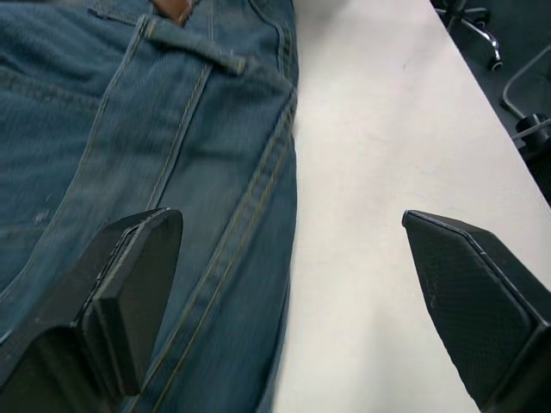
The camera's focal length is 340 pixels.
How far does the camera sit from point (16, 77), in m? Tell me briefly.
Looking through the camera, point (16, 77) is about 0.185 metres away.
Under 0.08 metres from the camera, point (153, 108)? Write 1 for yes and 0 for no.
0
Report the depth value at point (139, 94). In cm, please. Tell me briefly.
Relative to the camera, point (139, 94) sits at a depth of 18.9 centimetres.
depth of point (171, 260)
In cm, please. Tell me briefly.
The estimated depth of point (171, 260) from the camera is 9.1 centimetres.
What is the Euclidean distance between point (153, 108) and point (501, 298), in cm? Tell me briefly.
The direct distance between point (153, 108) and point (501, 298) works out to 18.2 centimetres.
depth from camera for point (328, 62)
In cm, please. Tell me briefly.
In this image, the depth of point (328, 62) is roughly 30.0 centimetres.
